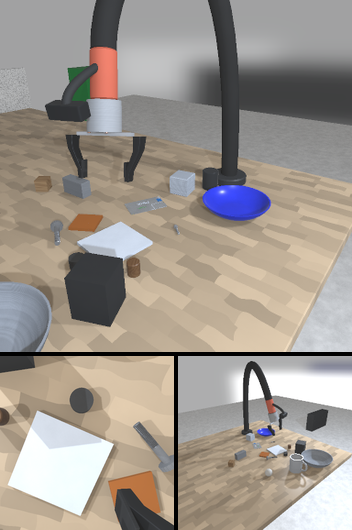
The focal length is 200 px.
how far is the bolt located at (x=166, y=460) from the tile located at (x=59, y=463) in real life

12.5 cm or so.

Could you estimate how far the tile located at (x=59, y=463) is from the camera?

Depth: 24.0 cm.

Can you tell if the surface at (x=115, y=437) is closer to the camera than the surface at (x=14, y=359)? Yes or no?

no

distance camera the bolt located at (x=166, y=460)

It's 23.5 cm away.

distance camera the cap located at (x=81, y=400)

The depth is 22.4 cm.

